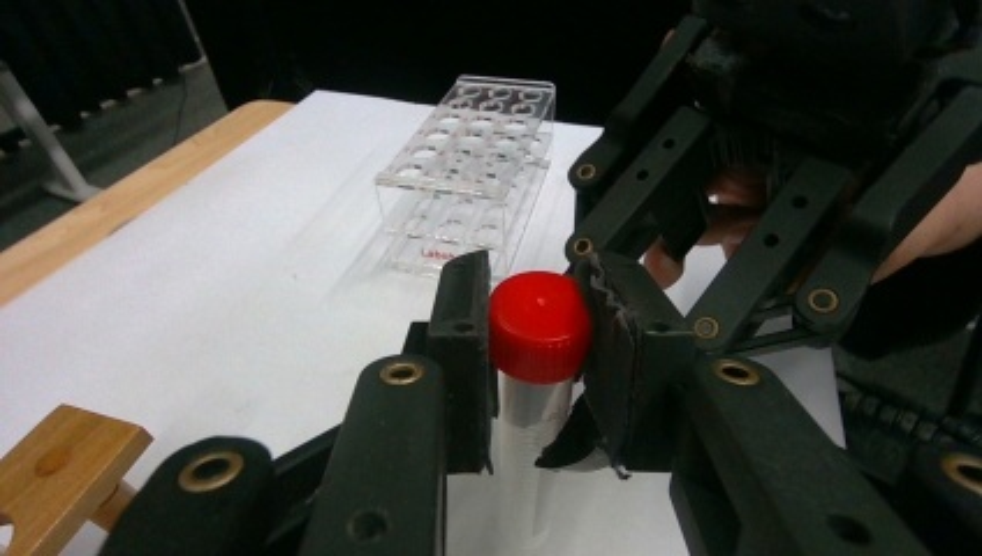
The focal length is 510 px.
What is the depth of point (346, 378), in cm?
28.2
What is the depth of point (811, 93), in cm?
11.4
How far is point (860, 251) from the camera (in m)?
0.10
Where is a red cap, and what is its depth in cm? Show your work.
Pixel: (540, 318)
Edges: (539, 272), (539, 383)
Size in the image = 383 - 272 = 111 px
Actual size: about 2.0 cm
Distance from the camera = focal length * actual size / size in the image = 510 * 2.0 / 111 = 9.2 cm
